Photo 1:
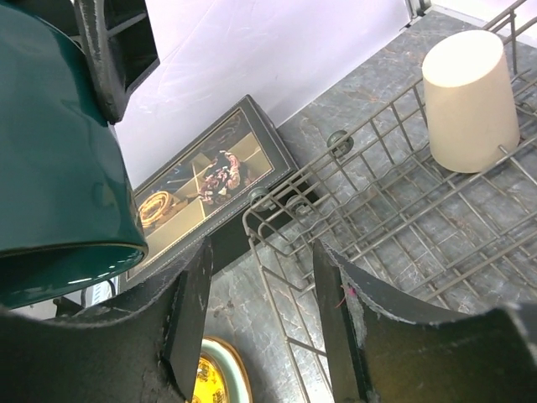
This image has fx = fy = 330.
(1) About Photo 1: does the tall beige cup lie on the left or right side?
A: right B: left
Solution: A
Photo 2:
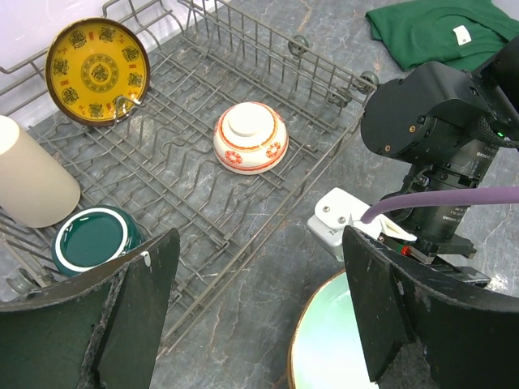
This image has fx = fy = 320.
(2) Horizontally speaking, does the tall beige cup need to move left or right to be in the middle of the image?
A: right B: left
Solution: A
